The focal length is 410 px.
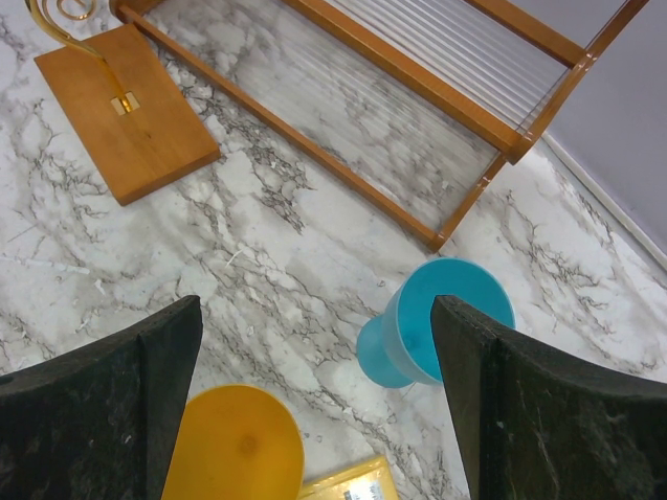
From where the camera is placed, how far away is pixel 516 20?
379mm

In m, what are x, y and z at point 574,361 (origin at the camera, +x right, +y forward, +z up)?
(0.051, 0.086, -0.023)

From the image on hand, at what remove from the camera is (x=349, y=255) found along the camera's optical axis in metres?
0.45

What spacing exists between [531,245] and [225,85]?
0.40 metres

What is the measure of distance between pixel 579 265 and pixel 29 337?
1.922ft

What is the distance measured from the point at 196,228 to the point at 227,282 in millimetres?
70

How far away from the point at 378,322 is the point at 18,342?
0.34 metres

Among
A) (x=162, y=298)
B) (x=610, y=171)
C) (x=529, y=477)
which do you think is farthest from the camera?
(x=610, y=171)

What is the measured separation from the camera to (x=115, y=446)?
8.8 cm

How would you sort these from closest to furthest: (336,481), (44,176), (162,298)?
1. (336,481)
2. (162,298)
3. (44,176)

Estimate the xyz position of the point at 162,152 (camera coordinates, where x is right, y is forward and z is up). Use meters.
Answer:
(-0.184, 0.445, 0.106)

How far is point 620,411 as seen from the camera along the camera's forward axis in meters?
0.05

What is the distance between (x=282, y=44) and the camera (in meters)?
0.54

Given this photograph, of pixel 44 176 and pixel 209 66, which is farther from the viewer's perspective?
pixel 209 66

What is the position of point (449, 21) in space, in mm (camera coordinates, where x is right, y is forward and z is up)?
(117, 410, 229)

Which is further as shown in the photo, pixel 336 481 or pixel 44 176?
pixel 44 176

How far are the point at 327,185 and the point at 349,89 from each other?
144 millimetres

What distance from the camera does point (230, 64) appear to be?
1.709 feet

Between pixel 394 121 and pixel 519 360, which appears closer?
pixel 519 360

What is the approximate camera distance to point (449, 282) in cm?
30.0

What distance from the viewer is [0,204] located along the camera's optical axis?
16.72 inches

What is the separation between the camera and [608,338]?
1.478ft
